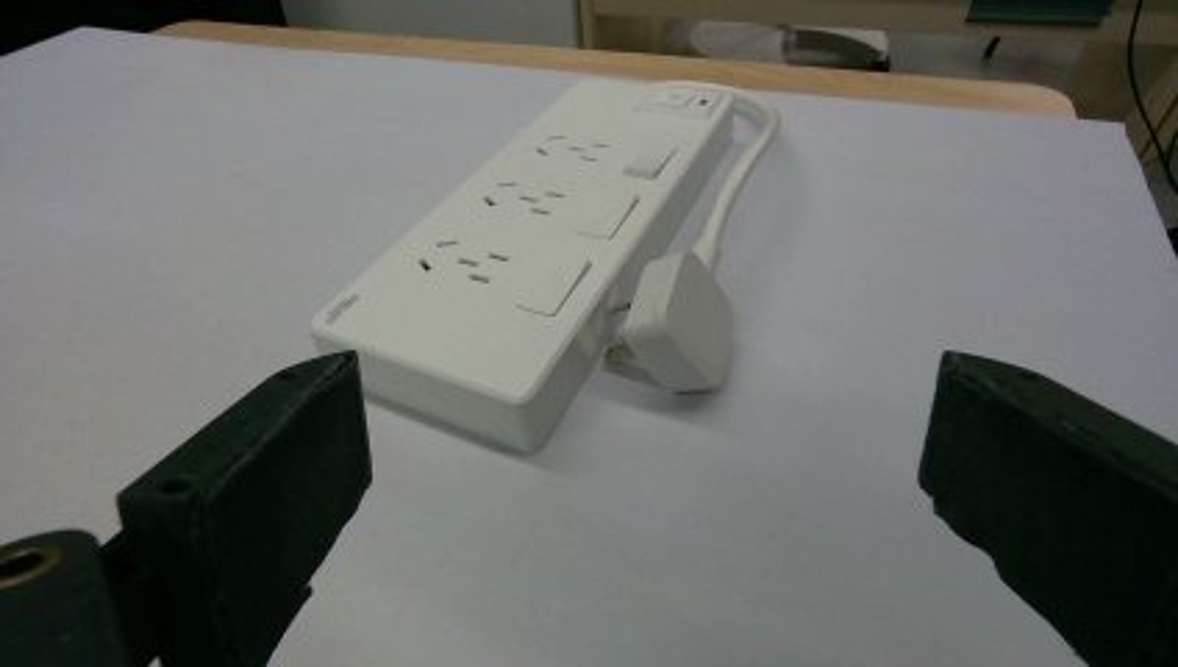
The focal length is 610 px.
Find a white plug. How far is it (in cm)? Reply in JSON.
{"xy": [676, 326], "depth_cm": 17.8}
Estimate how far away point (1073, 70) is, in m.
1.606
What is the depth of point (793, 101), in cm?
34.5
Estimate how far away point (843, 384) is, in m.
0.197
